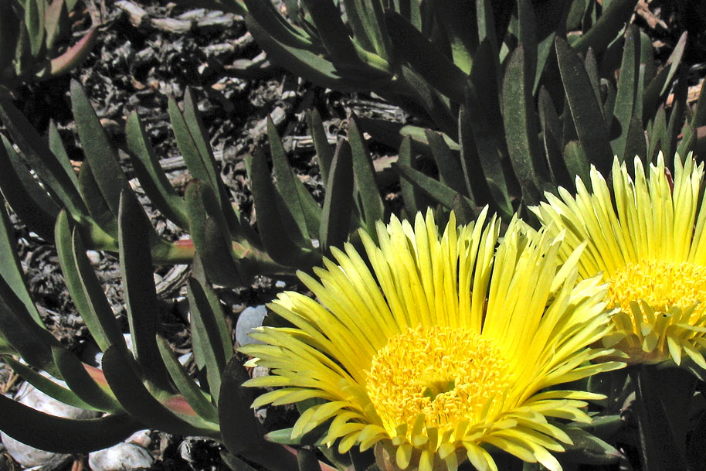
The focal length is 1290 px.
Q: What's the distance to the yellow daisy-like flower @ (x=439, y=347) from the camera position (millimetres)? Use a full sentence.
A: Seen from the camera, the yellow daisy-like flower @ (x=439, y=347) lies at a depth of 295 mm.
